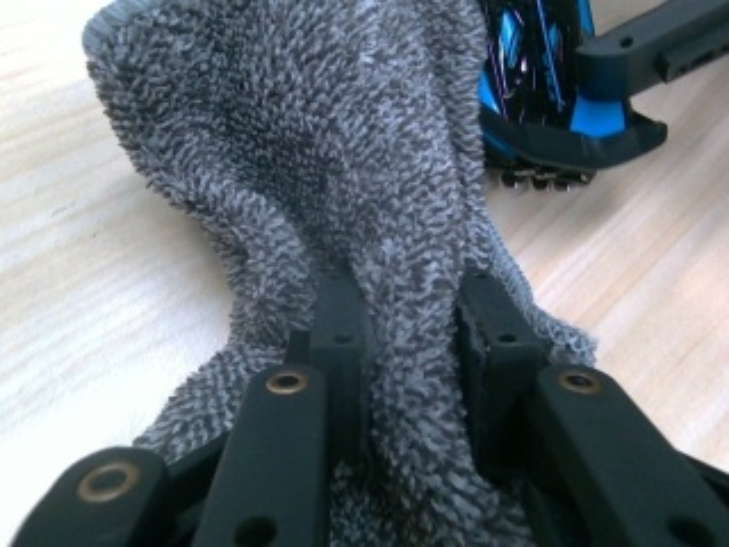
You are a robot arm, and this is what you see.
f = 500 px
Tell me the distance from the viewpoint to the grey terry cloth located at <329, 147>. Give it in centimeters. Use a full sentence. The range from the camera to the grey terry cloth located at <329, 147> is 8.5 centimeters.
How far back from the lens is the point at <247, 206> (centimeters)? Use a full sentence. In camera coordinates, the point at <247, 206> has a depth of 9.2 centimeters.
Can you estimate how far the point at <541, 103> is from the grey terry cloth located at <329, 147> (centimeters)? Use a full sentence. The straight-line distance between the grey terry cloth located at <329, 147> and the point at <541, 103> is 8.4 centimeters.
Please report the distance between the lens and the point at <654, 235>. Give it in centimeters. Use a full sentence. Measured from the camera, the point at <654, 235> is 16.9 centimeters away.
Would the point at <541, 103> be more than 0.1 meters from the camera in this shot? Yes
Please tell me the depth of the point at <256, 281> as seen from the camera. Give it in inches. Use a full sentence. Looking through the camera, the point at <256, 281> is about 3.8 inches away.
